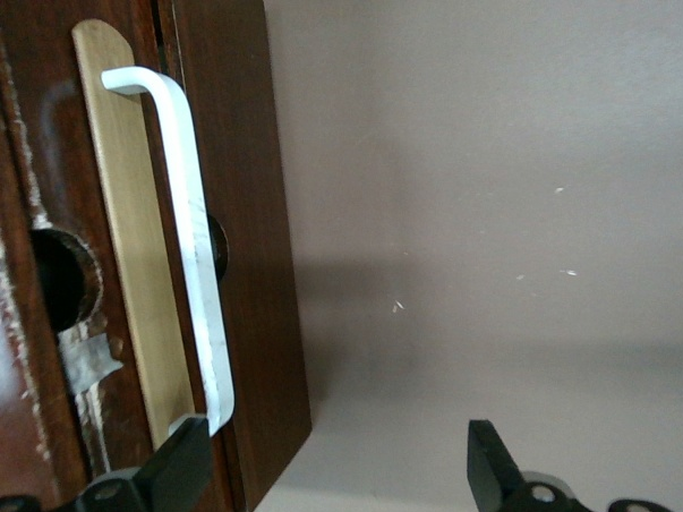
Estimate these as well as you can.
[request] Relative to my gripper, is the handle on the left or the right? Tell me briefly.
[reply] My answer: left.
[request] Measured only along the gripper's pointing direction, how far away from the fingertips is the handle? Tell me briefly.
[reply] Something like 2.4 cm.
